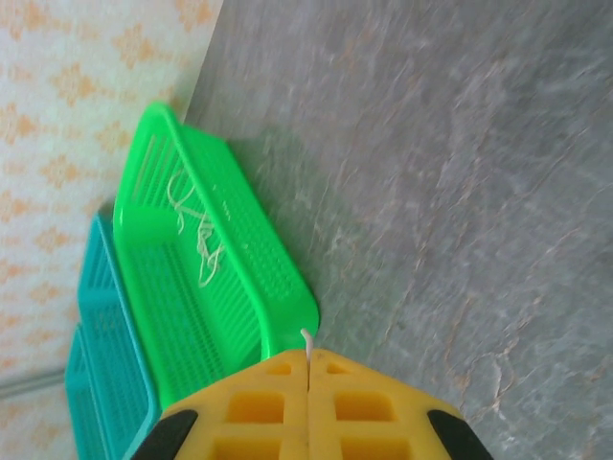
Q1. Compare the depth of the point at 307,424 and the point at 162,353. Which is farther? Return JSON.
A1. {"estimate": "point at 162,353"}

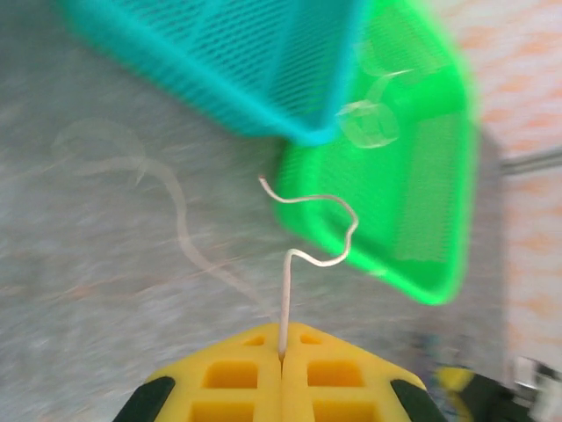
Q2. Compare the depth of the point at 541,85 and the point at 32,193. Which is farther? Return JSON.
A2. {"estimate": "point at 541,85"}

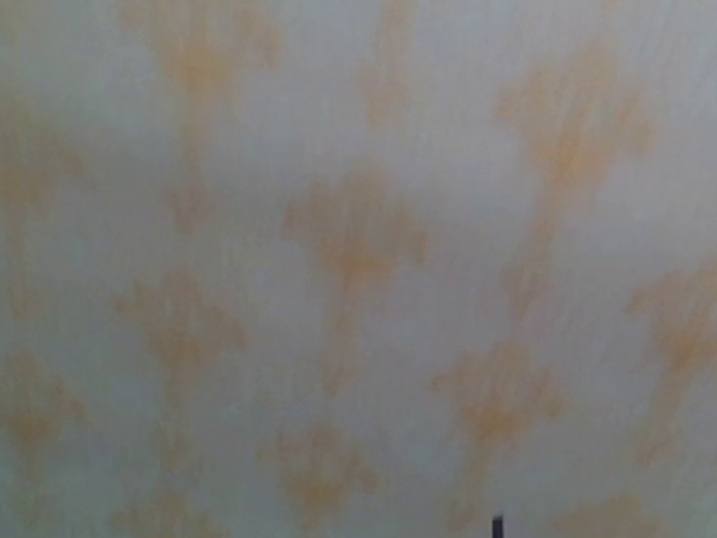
Q3. Compare the depth of the point at 188,448 and the point at 603,257. Which is farther? Return JSON.
A3. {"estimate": "point at 188,448"}

